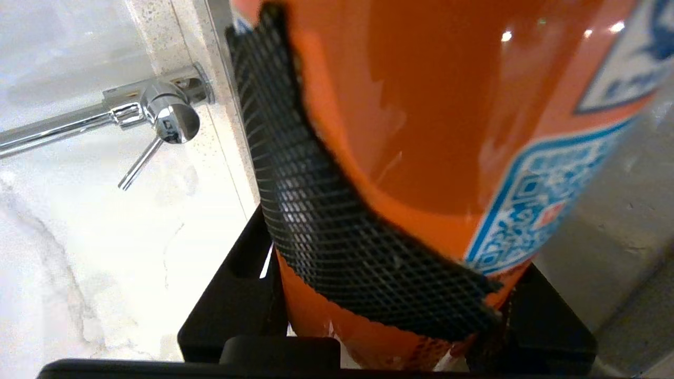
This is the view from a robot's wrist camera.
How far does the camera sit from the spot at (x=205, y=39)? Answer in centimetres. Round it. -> 36 cm
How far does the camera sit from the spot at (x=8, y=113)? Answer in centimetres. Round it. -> 36 cm
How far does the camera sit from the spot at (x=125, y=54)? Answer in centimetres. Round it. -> 40 cm
